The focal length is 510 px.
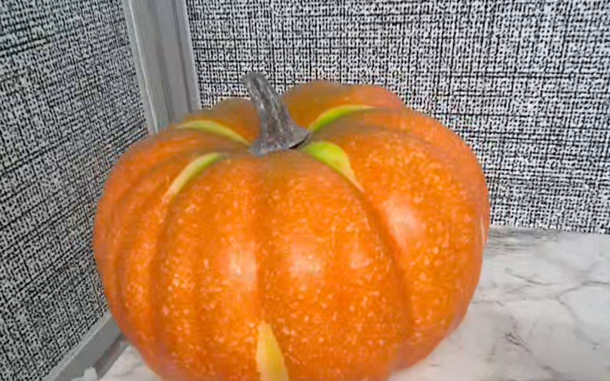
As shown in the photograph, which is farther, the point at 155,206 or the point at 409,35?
the point at 409,35

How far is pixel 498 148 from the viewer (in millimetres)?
461

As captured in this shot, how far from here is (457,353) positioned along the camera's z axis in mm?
306

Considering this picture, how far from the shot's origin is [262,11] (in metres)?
0.484

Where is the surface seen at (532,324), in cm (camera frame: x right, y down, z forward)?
(14.8, 8.3, 32.9)

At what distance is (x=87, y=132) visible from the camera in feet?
1.293

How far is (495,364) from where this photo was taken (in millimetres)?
299

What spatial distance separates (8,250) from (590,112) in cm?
44.8

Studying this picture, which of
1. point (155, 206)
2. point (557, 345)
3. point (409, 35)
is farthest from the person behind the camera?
point (409, 35)

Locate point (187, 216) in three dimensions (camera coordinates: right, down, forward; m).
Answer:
(-0.052, 0.012, 0.222)

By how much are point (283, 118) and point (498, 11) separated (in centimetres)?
24.5

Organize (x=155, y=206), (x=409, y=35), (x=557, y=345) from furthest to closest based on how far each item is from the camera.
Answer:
1. (x=409, y=35)
2. (x=557, y=345)
3. (x=155, y=206)

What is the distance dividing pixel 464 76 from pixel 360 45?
93 mm

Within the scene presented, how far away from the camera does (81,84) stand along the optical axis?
38.6cm

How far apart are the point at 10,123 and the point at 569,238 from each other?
0.419m

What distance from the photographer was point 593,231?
0.453 meters

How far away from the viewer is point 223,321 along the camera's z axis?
206 millimetres

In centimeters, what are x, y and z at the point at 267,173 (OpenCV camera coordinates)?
(-1.7, -0.6, 23.1)

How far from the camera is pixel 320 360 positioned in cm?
20.9

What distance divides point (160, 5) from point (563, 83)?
337 millimetres

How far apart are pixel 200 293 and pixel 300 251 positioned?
46mm

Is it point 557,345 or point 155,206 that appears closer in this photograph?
point 155,206
